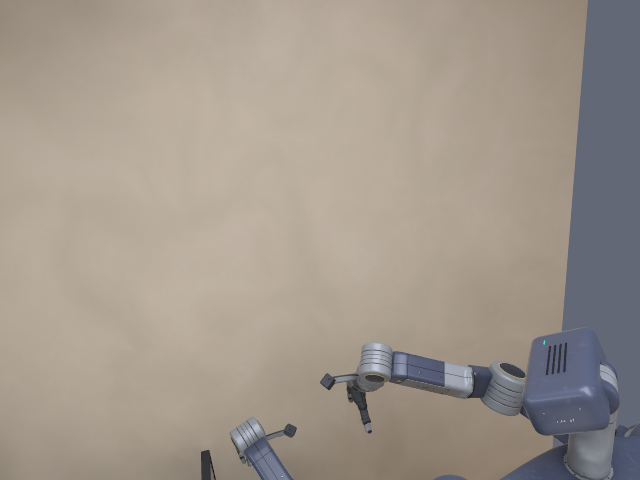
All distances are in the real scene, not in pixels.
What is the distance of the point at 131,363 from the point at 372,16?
1349 mm

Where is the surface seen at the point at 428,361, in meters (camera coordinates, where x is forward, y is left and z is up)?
(1.026, -0.224, -0.251)

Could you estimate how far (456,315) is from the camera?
1.909m

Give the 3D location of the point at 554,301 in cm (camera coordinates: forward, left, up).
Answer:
(200.2, -94.7, -24.8)

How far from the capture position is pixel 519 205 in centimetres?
181.9

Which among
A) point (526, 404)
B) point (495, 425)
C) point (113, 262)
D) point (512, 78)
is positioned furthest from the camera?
point (495, 425)

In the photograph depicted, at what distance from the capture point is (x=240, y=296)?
167.2cm

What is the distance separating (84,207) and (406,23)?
3.661 feet

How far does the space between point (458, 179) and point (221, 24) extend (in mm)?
918

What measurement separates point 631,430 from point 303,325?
1.050 m

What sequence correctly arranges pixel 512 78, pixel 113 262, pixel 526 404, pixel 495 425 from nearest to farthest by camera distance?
pixel 526 404 → pixel 113 262 → pixel 512 78 → pixel 495 425

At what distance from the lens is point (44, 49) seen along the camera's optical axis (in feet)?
4.318

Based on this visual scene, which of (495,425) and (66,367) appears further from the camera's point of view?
(495,425)

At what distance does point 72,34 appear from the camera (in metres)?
1.320

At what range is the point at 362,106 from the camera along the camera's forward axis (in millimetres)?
1566

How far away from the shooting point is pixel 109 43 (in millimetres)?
1347

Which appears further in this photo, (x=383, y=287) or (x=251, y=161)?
(x=383, y=287)

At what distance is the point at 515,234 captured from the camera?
1855 millimetres

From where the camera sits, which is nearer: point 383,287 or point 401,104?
point 401,104

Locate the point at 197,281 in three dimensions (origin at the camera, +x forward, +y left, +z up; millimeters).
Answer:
(1620, 400, -136)

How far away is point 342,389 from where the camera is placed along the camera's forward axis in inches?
74.50

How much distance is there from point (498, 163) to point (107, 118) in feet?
4.192

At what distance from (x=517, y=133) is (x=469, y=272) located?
526 mm
